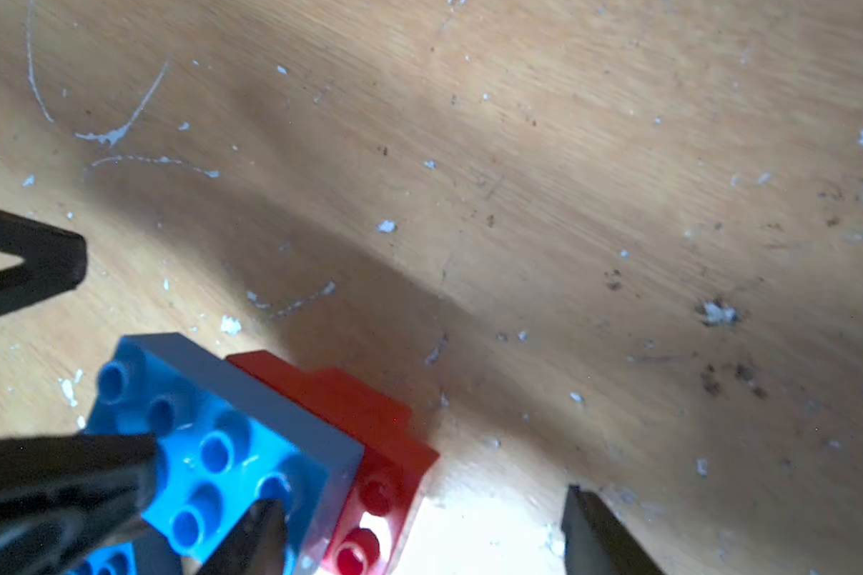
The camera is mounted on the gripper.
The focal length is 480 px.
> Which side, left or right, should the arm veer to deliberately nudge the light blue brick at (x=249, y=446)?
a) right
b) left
b) left
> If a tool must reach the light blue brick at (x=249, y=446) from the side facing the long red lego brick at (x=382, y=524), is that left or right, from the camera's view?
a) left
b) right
b) right
